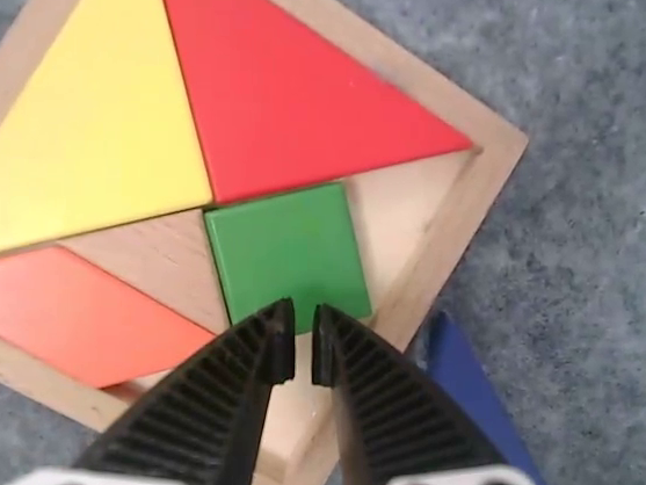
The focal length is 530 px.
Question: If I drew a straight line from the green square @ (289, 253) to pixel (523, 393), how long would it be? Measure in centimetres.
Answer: 8.4 cm.

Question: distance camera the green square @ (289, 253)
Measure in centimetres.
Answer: 13.0 cm.

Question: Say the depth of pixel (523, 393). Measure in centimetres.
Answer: 15.7 cm.

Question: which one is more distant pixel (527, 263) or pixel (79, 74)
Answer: Pixel (527, 263).

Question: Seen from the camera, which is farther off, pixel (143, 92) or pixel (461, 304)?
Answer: Pixel (461, 304).

